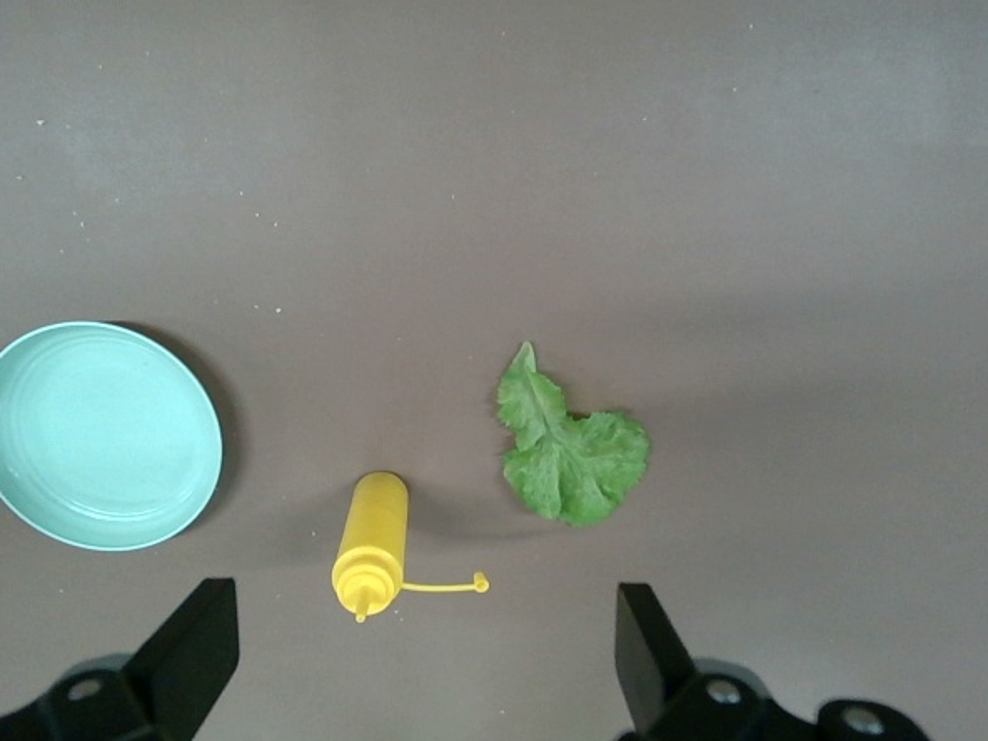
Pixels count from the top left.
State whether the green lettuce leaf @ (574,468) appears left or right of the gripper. Right.
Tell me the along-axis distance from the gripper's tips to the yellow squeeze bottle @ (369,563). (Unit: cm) Approx. 25.4 centimeters.
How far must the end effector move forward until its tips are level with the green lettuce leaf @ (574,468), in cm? Approx. 38.5 centimeters.
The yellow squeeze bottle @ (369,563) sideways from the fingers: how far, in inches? Left by 2.3 inches.
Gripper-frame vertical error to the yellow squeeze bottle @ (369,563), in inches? Down by 4.1 inches.
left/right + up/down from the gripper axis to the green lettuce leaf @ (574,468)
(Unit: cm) Right by 9.9 centimeters; down by 7.7 centimeters.
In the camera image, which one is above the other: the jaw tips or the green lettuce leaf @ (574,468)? The green lettuce leaf @ (574,468).
